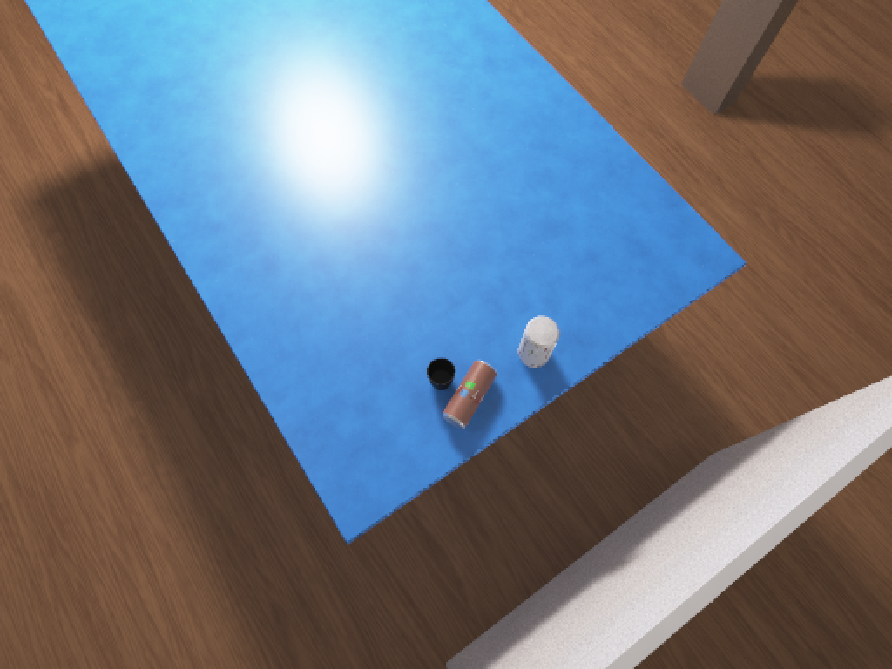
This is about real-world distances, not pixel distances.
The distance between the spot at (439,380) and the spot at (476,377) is 8.6 centimetres.
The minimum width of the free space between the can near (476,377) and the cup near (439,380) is 1.6 centimetres.
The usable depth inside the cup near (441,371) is 5.4 centimetres.
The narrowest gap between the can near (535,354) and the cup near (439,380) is 14.2 centimetres.
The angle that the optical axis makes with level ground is 68 degrees.
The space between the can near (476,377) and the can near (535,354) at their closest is 6.4 centimetres.
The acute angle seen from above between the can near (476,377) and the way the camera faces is 30 degrees.
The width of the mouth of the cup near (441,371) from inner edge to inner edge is 5.2 centimetres.
